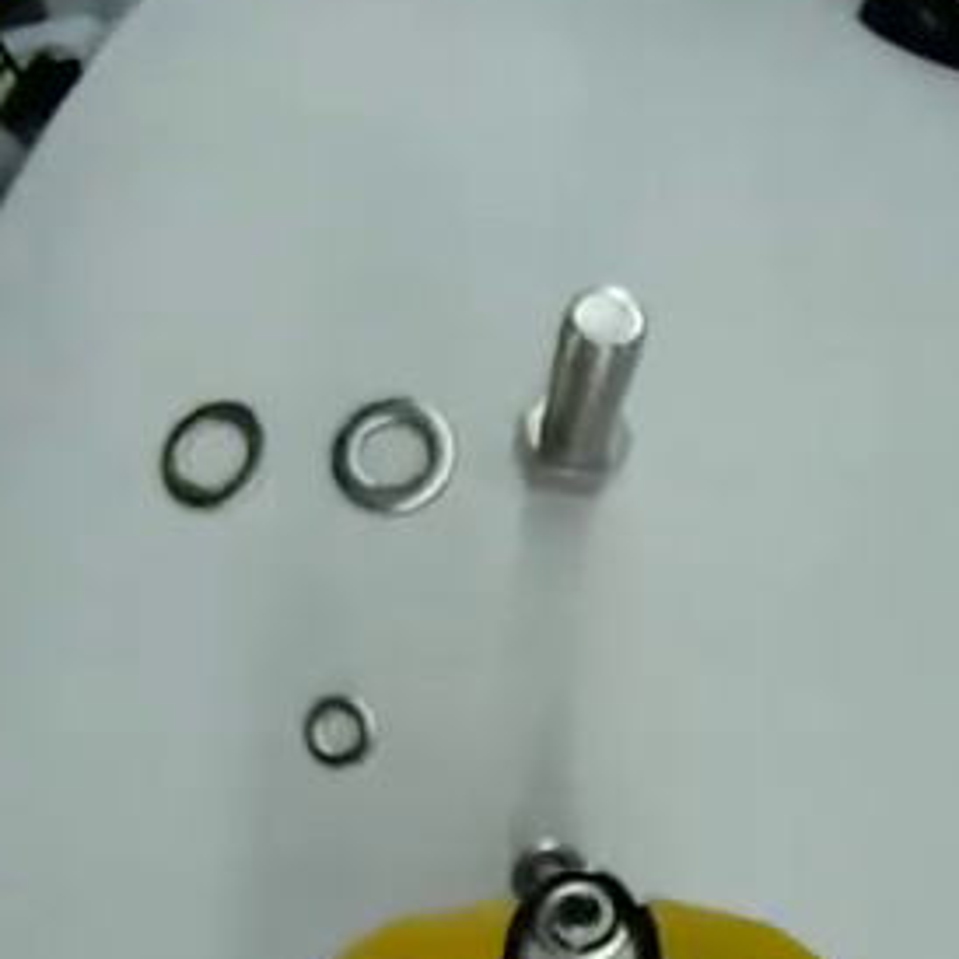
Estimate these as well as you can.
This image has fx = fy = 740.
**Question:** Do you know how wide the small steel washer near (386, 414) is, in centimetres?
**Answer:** 3.5 centimetres

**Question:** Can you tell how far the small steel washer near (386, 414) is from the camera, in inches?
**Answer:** 8.3 inches

